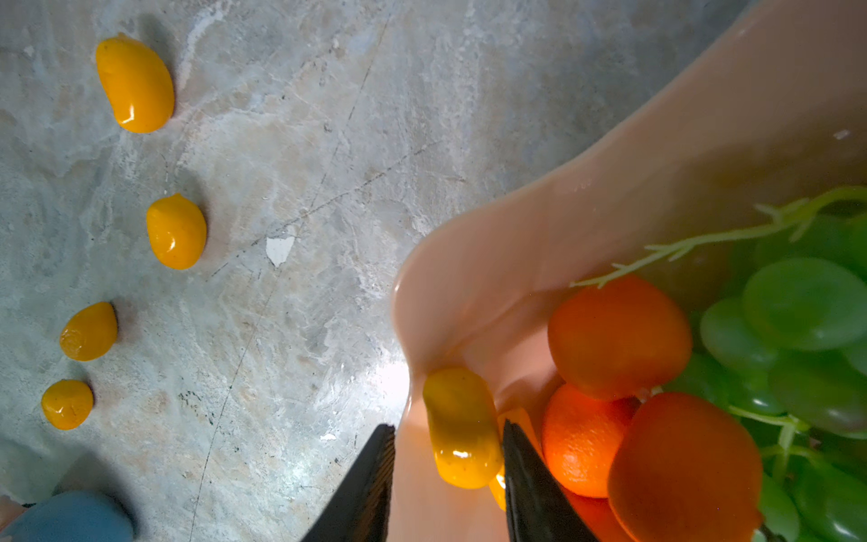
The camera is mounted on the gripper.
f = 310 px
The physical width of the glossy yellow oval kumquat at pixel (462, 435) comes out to 22 mm.
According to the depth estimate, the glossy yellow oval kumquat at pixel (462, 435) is 94 mm from the camera.
